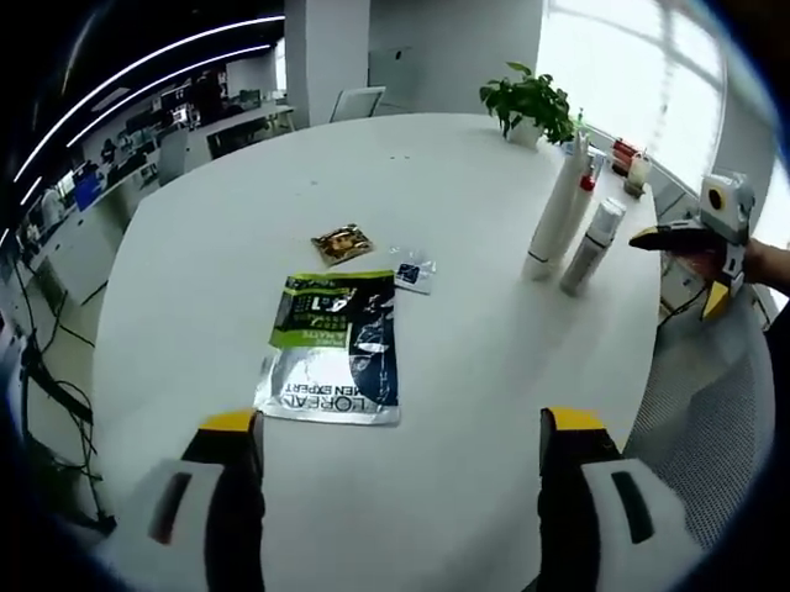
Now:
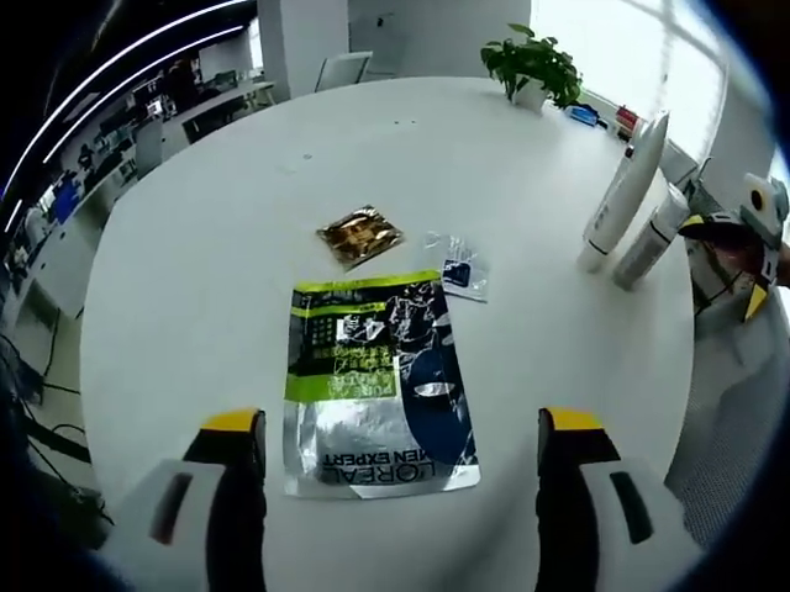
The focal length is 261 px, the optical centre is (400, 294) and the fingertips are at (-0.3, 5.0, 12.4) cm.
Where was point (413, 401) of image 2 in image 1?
[356, 354]
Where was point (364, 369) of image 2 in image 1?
[326, 329]
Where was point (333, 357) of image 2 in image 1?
[307, 320]
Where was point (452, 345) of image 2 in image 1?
[391, 320]
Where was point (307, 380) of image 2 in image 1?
[286, 334]
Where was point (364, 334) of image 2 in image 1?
[331, 308]
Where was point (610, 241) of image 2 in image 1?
[547, 250]
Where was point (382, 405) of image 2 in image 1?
[333, 354]
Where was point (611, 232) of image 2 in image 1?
[545, 242]
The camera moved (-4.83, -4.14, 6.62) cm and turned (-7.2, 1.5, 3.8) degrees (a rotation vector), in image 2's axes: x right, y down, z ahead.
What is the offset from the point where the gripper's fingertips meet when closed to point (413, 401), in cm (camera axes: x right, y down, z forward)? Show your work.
Same point in image 1: (356, 354)
Lens distortion: small
Corrected for the turn = (356, 354) rotated by (7.2, -1.5, -3.8) degrees = (353, 323)
Disparity in y = 323 - 401 = -78 px
Pixels from centre = 323 - 294 = 29 px
Depth = (focal length * move down - pixels from centre * move ahead) / disparity = (261 * (-4.14) - 29 * 6.62) / (-78) = (-1080.54 - 191.98) / (-78) = -1272.52 / (-78) = 16.3 cm
Right of the camera ~ 0.9 cm
Down from the camera ~ 7.1 cm
From the fingertips = (right, down, depth) - fingertips = (0.9, 7.1, 16.3) - (-0.3, 5.0, 12.4) = (1.2, 2.1, 3.9) cm
Between the fingers? no
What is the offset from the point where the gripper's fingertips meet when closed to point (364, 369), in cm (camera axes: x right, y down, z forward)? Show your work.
Same point in image 1: (326, 329)
Lens distortion: small
Corrected for the turn = (326, 329) rotated by (7.2, -1.5, -3.8) degrees = (321, 301)
Disparity in y = 301 - 369 = -68 px
Pixels from centre = 301 - 294 = 7 px
Depth = (focal length * move down - pixels from centre * move ahead) / disparity = (261 * (-4.14) - 7 * 6.62) / (-68) = (-1080.54 - 46.34) / (-68) = -1126.88 / (-68) = 16.6 cm
Right of the camera ~ -2.4 cm
Down from the camera ~ 4.9 cm
From the fingertips = (right, down, depth) - fingertips = (-2.4, 4.9, 16.6) - (-0.3, 5.0, 12.4) = (-2.1, -0.1, 4.2) cm
Between the fingers? no
